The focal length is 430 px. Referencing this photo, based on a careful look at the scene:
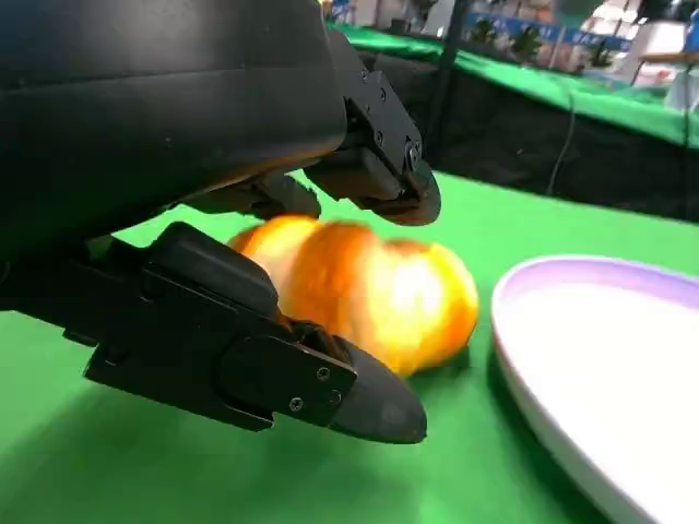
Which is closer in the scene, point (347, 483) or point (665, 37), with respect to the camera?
point (347, 483)

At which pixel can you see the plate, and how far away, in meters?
(612,349), 0.200 meters

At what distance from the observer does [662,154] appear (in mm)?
715

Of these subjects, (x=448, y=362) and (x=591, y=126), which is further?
(x=591, y=126)

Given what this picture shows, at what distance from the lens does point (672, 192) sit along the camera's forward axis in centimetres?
73.5

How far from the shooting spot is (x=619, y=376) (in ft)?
0.605

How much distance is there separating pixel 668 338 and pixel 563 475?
124 millimetres

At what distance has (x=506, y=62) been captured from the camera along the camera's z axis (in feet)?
2.923

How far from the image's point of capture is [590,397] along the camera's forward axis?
0.170 metres

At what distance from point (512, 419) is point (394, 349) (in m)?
0.061

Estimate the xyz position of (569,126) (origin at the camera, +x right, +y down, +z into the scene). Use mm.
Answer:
(365, -236, 729)

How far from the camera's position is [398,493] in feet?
0.402

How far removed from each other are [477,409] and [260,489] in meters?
0.082

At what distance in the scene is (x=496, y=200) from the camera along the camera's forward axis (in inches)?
16.03

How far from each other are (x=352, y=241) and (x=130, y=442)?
0.288ft

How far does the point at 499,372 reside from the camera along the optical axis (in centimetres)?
17.9

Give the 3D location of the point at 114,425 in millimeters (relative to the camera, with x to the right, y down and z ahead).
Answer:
(-73, 49, 128)
